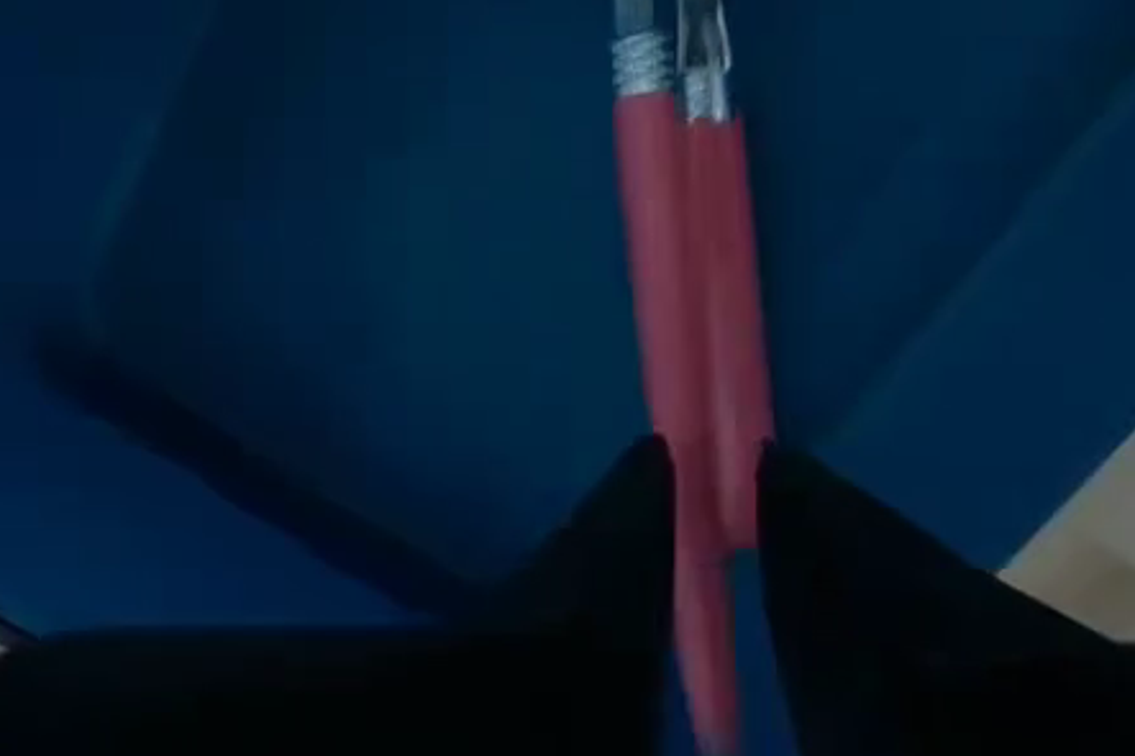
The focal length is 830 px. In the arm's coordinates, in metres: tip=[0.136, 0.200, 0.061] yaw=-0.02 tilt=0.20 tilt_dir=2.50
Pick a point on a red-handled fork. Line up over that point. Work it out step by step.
Red-handled fork: at (721, 257)
Going straight down, the gripper lands at: (759, 364)
Error right in the image ≈ -0.007 m
Error up in the image ≈ 0.022 m
Image right, in the arm's axes = (cos(yaw), sin(yaw)) = (cos(-0.02), sin(-0.02)) = (1.000, -0.020)
Image up, in the arm's axes = (-sin(yaw), cos(yaw)) = (0.020, 1.000)
Move = error right · image right + error up · image up = -0.007 · (1.000, -0.020) + 0.022 · (0.020, 1.000) = (-0.007, 0.022) m
Goal = tip + move = (0.136, 0.200) + (-0.007, 0.022) = (0.129, 0.222) m
Length of the move = √((-0.007)² + 0.022²) = 0.023 m
Lined up before the move (within 0.02 m)? 0.023 ≥ 0.02, so no
